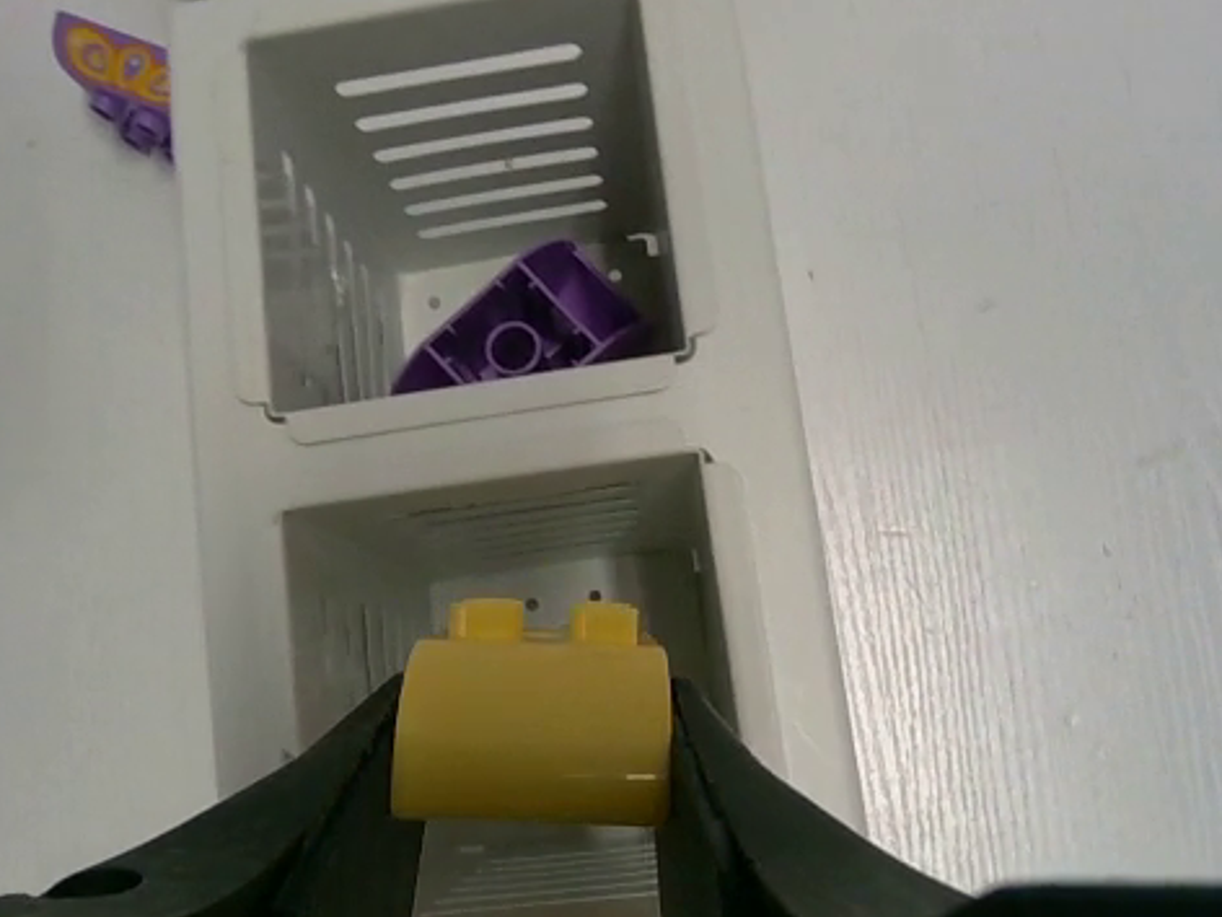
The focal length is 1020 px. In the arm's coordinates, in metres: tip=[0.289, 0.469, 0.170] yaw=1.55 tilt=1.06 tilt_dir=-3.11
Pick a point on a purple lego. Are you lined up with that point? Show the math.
Purple lego: pixel (552, 314)
Going straight down, the gripper lands at: (542, 700)
Gap right in the image ≈ -0.010 m
Gap up in the image ≈ 0.098 m
Image right, in the arm's axes = (cos(yaw), sin(yaw)) = (cos(1.55), sin(1.55)) = (0.021, 1.000)
Image up, in the arm's axes = (-sin(yaw), cos(yaw)) = (-1.000, 0.021)
Move = gap right * image right + gap up * image up = -0.010 * (0.021, 1.000) + 0.098 * (-1.000, 0.021) = (-0.098, -0.008) m
Goal = tip + move = (0.289, 0.469) + (-0.098, -0.008) = (0.191, 0.461) m
Distance to move = sqrt((-0.098)^2 + (-0.008)^2) = 0.098 m
Lined up (within 0.02 m)? 0.098 >= 0.02, so no
